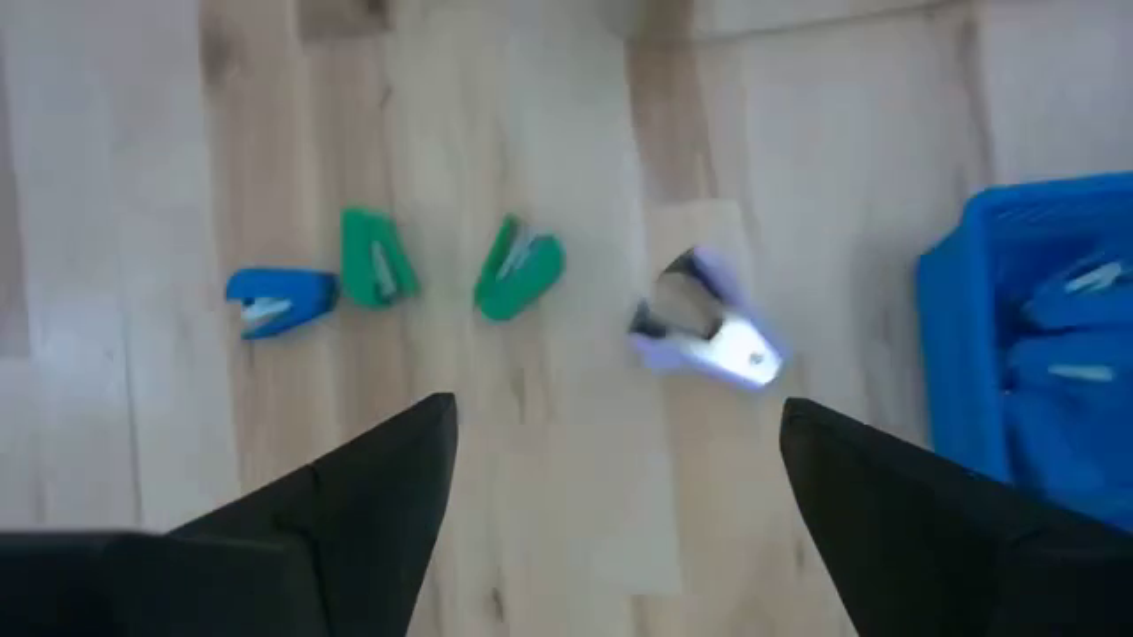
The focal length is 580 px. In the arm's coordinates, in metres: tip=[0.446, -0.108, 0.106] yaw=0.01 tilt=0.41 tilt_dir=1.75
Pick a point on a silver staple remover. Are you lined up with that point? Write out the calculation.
Silver staple remover: pixel (710, 333)
Spot straight below the gripper: (617, 384)
Offset right in the picture ≈ 0.034 m
Offset up in the picture ≈ 0.020 m
Picture right, in the arm's axes = (cos(yaw), sin(yaw)) = (cos(0.01), sin(0.01)) = (1.000, 0.010)
Picture up, in the arm's axes = (-sin(yaw), cos(yaw)) = (-0.010, 1.000)
Move = offset right × picture right + offset up × picture up = 0.034 × (1.000, 0.010) + 0.020 × (-0.010, 1.000) = (0.034, 0.020) m
Goal = tip + move = (0.446, -0.108) + (0.034, 0.020) = (0.480, -0.088) m
Length of the move = √(0.034² + 0.020²) = 0.039 m
Lined up (within 0.02 m)? 0.039 ≥ 0.02, so no
